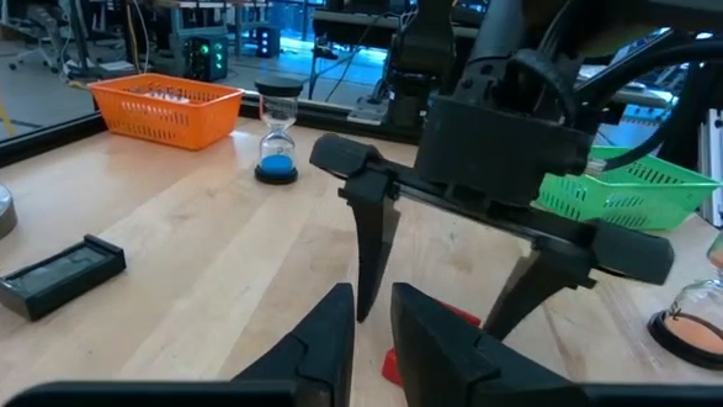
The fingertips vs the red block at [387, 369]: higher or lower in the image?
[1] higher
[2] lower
1
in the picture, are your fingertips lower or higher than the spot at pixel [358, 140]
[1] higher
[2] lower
2
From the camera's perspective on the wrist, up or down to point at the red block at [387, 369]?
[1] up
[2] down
2
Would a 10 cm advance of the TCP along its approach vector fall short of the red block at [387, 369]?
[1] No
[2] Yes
1
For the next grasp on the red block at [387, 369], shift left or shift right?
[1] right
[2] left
1
